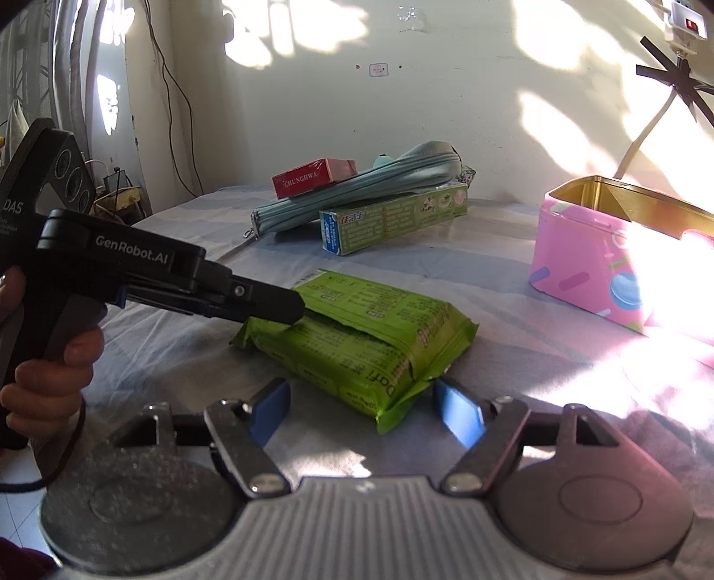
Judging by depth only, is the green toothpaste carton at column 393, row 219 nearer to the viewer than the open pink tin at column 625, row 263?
no
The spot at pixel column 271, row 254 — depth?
roughly 32.4 cm
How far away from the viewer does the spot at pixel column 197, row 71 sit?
roughly 57.6 cm
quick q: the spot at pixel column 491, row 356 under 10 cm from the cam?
no
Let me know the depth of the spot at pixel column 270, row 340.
roughly 17.6 cm
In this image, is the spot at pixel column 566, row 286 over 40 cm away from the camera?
no
